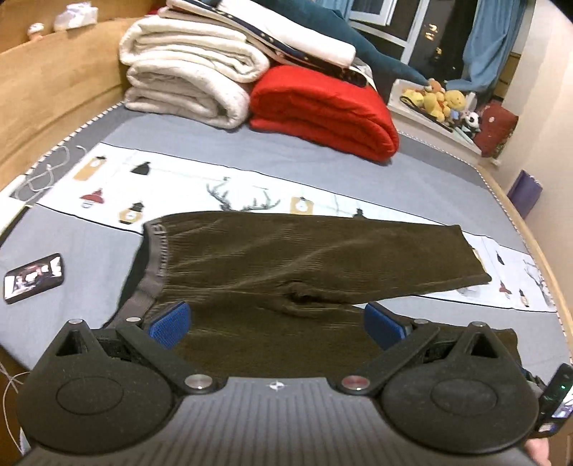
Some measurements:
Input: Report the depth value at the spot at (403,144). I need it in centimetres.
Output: 125.8 centimetres
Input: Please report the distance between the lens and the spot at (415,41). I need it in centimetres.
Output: 158.9 centimetres
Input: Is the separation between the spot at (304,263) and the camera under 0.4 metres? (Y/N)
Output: N
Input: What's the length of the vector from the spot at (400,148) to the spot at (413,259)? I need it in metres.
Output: 0.824 metres
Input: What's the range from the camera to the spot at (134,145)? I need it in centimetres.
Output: 74.0 centimetres
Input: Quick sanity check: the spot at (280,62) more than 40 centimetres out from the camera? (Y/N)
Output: Y
